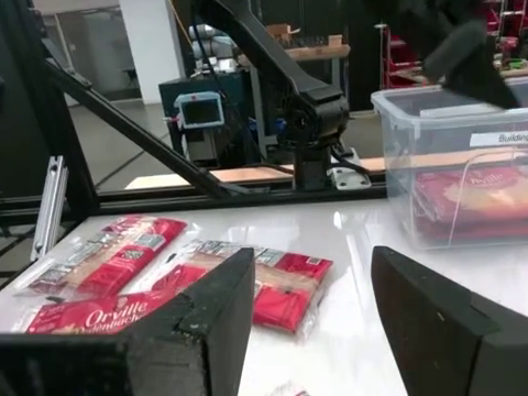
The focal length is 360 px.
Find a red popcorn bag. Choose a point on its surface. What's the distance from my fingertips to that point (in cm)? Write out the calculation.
Where the fingertips would meet: pixel (312, 259), depth: about 10.9 cm
Red popcorn bag: pixel (108, 259), depth: about 39.6 cm
Forward = object depth - fingertip depth = 39.6 - 10.9 = 28.7 cm
Right of the fingertips: about -20.0 cm
Down from the fingertips: about 4.9 cm
Straight-line distance = sqrt(forward^2 + right^2 + down^2) = sqrt(28.7^2 + (-20.0)^2 + 4.9^2) = 35.3 cm
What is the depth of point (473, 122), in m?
0.30
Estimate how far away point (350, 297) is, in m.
0.32
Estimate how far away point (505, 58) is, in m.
2.62
